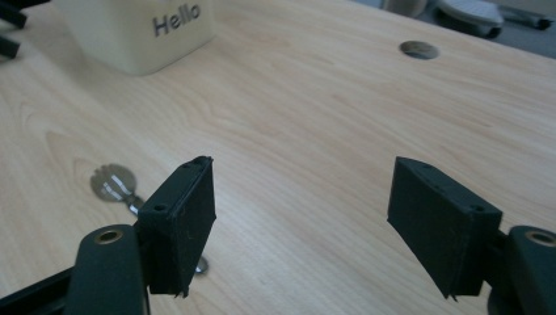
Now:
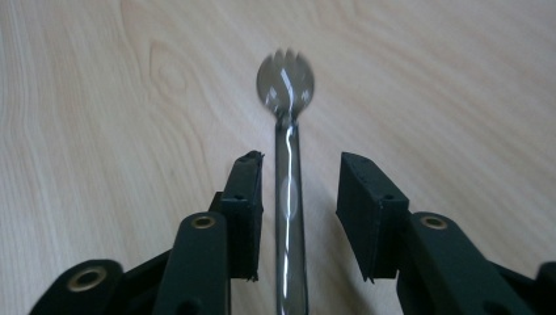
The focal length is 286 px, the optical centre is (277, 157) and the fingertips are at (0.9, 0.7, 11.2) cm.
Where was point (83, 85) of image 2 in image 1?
[23, 200]
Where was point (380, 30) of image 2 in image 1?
[227, 122]
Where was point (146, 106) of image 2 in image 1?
[74, 203]
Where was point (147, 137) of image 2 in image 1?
[78, 222]
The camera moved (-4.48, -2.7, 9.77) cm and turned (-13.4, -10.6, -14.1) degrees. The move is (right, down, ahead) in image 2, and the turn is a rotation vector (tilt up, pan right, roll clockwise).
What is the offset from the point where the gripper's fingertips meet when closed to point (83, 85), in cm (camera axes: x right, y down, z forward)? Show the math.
In image 1: (23, 200)
Lens distortion: small
Without the rotation = (23, 200) rotated by (13.4, 10.6, 14.1) degrees = (107, 82)
Disparity in x = 107 - 83 = 24 px
Pixels from centre = 107 - 277 = -170 px
Depth = (focal length × move right - pixels from centre × move ahead) / disparity = (286 × (-4.48) - (-170) × 9.77) / 24 = (-1281.28 - (-1660.9)) / 24 = 379.62 / 24 = 15.8 cm
Right of the camera = (x - centre x) × depth / focal length = (83 - 277) × 15.8 / 286 = -10.7 cm
Down from the camera = (y - centre y) × depth / focal length = (85 - 157) × 15.8 / 286 = -4.0 cm
From the fingertips = (right, down, depth) - fingertips = (-10.7, -4.0, 15.8) - (0.9, 0.7, 11.2) = (-11.6, -4.7, 4.6) cm
Would the fingertips close on that exact spot? no
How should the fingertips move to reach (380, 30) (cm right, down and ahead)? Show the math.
In image 1: (227, 122)
Lens distortion: small
Without the rotation = (227, 122) rotated by (13.4, 10.6, 14.1) degrees = (298, 47)
Disparity in x = 298 - 380 = -82 px
Pixels from centre = 298 - 277 = 21 px
Depth = (focal length × move right - pixels from centre × move ahead) / disparity = (286 × (-4.48) - 21 × 9.77) / (-82) = (-1281.28 - 205.17) / (-82) = -1486.45 / (-82) = 18.1 cm
Right of the camera = (x - centre x) × depth / focal length = (380 - 277) × 18.1 / 286 = 6.5 cm
Down from the camera = (y - centre y) × depth / focal length = (30 - 157) × 18.1 / 286 = -8.0 cm
From the fingertips = (right, down, depth) - fingertips = (6.5, -8.0, 18.1) - (0.9, 0.7, 11.2) = (5.6, -8.7, 6.9) cm
Would the fingertips close on that exact spot? no
